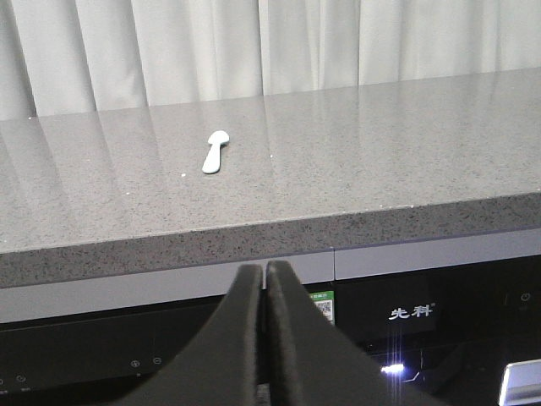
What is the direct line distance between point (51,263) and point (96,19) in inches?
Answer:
roughly 26.7 inches
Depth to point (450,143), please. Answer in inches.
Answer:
roughly 22.4 inches
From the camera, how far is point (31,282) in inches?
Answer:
roughly 16.5 inches
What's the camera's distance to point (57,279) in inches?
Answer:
roughly 16.5 inches
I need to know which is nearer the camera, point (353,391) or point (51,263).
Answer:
point (353,391)
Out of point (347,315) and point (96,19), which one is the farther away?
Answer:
point (96,19)
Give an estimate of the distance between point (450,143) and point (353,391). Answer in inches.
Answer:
roughly 22.4 inches
